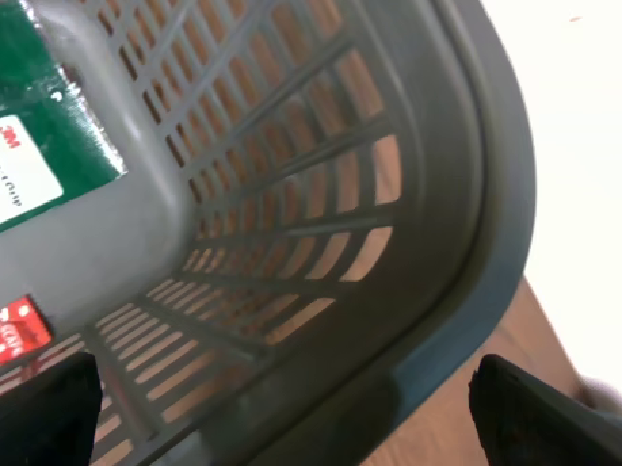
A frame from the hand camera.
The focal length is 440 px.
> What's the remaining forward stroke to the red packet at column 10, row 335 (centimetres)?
Looks like 14.5 cm.
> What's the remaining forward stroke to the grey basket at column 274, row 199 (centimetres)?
Looks like 17.4 cm.
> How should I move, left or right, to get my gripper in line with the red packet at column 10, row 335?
The answer is left.
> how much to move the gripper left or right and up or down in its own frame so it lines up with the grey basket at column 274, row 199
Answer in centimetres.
It's 0.4 cm left and 3.3 cm down.
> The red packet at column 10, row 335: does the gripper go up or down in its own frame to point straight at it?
Move the gripper down.
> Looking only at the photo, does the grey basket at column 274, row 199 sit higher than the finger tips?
Yes.
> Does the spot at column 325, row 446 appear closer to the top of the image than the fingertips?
No.
